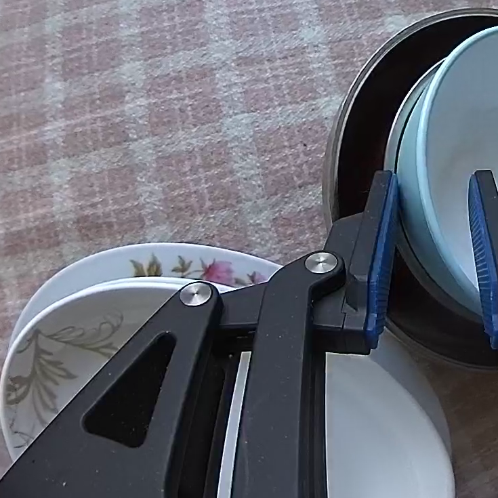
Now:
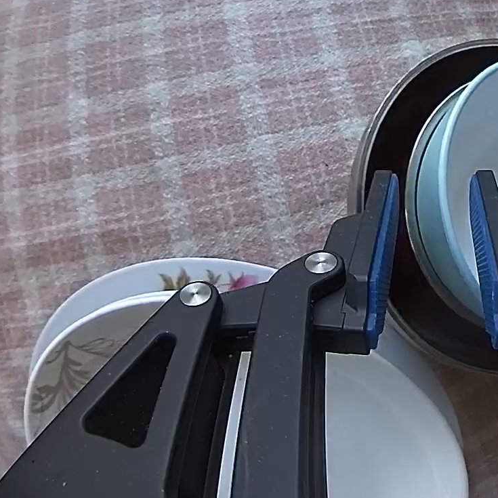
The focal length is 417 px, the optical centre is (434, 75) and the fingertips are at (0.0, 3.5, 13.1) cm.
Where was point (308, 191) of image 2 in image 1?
[285, 172]
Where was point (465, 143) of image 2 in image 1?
[446, 118]
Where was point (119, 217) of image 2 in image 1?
[93, 202]
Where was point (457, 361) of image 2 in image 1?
[445, 357]
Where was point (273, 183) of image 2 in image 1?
[249, 165]
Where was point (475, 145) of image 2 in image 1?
[457, 121]
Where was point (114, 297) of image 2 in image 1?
[84, 284]
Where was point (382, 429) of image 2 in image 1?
[368, 427]
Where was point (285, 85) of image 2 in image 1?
[263, 63]
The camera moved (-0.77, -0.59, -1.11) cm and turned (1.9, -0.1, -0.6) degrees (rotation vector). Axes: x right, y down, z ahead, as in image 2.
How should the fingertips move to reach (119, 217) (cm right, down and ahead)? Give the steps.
Match in image 1: (93, 202)
Lens distortion: too large to triangulate
Depth ~ 14.4 cm
Right of the camera ~ -14.6 cm
Down from the camera ~ 6.6 cm
From the fingertips = (right, down, depth) - fingertips = (-14.6, 6.6, 14.4) - (0.0, 3.5, 13.1) = (-14.6, 3.1, 1.3) cm
Would the fingertips close on that exact spot? no
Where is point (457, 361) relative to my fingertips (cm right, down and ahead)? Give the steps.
Match in image 1: (445, 357)
Lens distortion: too large to triangulate
Depth ~ 13.1 cm
Right of the camera ~ 0.9 cm
Down from the camera ~ 10.9 cm
From the fingertips = (right, down, depth) - fingertips = (0.9, 10.9, 13.1) - (0.0, 3.5, 13.1) = (0.9, 7.4, 0.0) cm
Would the fingertips close on that exact spot? no
